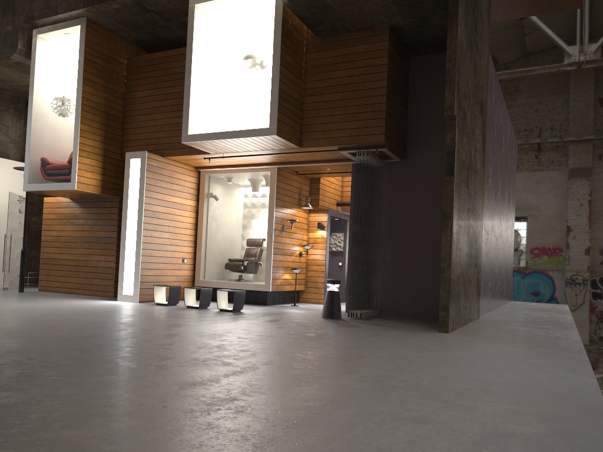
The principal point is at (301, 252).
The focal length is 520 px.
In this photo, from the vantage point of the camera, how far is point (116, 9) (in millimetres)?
10230

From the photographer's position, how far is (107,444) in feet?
8.01

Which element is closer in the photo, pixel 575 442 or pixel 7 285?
pixel 575 442

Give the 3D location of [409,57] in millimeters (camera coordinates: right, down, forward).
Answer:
(2105, -3794, 10159)

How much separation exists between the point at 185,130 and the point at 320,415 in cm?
761

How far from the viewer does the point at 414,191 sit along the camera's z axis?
395 inches

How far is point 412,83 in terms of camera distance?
400 inches

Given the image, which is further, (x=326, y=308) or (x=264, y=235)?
(x=264, y=235)

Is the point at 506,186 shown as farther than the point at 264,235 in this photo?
Yes

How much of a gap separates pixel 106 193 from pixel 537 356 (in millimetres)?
9024

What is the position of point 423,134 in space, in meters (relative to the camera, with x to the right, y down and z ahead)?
(2.34, -2.26, 10.02)

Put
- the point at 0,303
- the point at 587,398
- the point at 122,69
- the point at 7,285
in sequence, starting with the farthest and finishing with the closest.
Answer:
the point at 7,285
the point at 122,69
the point at 0,303
the point at 587,398

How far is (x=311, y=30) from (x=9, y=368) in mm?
7647

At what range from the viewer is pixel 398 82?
9.56 m

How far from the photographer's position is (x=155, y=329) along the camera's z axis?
6.54m

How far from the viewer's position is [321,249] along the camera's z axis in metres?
12.6

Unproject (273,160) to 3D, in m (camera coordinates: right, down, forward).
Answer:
(-0.58, -1.91, 10.83)

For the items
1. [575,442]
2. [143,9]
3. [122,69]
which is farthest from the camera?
[122,69]

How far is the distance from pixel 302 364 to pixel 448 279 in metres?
3.79

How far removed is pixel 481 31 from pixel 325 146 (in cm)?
375

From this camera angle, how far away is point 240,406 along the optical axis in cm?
319

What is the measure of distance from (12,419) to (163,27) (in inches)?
394

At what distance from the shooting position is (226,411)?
3081mm
